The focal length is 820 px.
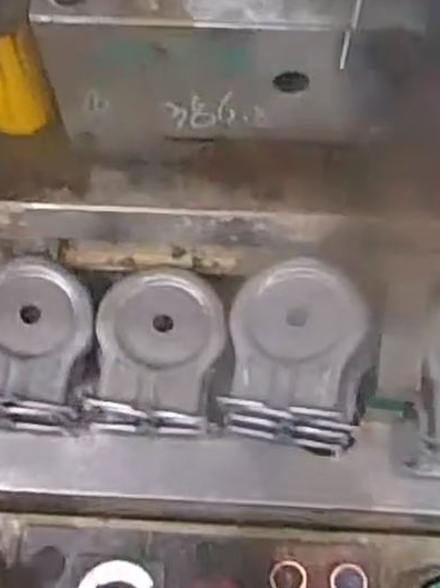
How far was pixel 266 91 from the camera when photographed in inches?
20.86

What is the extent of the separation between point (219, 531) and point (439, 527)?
0.18m

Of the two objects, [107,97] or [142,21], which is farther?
[107,97]

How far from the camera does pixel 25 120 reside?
1.945 ft

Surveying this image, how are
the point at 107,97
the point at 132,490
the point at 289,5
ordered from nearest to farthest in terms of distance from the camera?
the point at 289,5, the point at 107,97, the point at 132,490

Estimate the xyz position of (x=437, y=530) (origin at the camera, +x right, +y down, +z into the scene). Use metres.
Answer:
(0.180, 0.196, 0.664)

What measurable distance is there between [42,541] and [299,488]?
0.23m

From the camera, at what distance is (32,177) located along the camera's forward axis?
0.60m

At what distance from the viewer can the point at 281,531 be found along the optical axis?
0.68m

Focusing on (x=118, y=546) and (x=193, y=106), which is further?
(x=118, y=546)

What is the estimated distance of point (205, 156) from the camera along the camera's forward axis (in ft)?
1.92

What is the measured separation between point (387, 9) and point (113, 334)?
297 millimetres

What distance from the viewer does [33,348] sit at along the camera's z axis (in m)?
0.62

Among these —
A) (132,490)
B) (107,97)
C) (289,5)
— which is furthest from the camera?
(132,490)

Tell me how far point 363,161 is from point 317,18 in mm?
109

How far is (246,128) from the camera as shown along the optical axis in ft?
1.82

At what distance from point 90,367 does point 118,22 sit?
263 millimetres

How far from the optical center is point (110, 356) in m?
0.61

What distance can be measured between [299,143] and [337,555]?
0.35 m

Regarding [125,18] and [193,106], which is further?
[193,106]

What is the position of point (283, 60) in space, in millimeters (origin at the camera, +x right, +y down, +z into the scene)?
(39, -141, 509)

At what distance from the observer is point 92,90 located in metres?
0.54

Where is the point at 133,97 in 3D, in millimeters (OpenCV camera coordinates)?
(-56, -127, 543)
